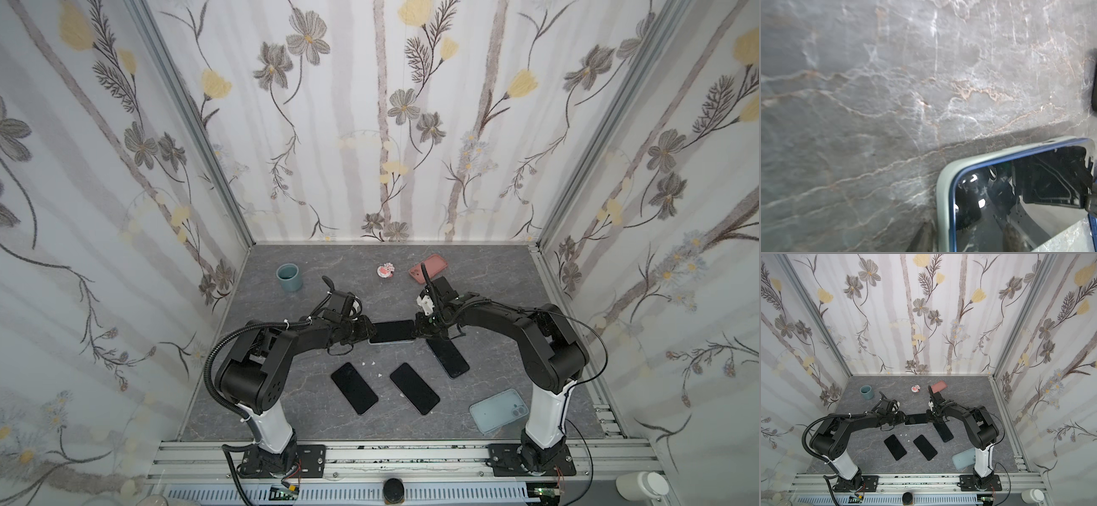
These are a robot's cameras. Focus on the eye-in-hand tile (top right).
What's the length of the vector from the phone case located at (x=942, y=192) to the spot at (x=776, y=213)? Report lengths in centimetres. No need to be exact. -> 6cm
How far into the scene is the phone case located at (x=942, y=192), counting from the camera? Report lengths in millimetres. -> Approximately 93mm.
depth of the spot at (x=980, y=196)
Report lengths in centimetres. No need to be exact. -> The camera is 10cm from the spot at (x=980, y=196).
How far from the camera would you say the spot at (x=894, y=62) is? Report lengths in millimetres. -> Around 91mm.
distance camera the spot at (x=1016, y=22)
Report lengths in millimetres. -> Roughly 120mm.
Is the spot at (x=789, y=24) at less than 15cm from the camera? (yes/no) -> Yes.
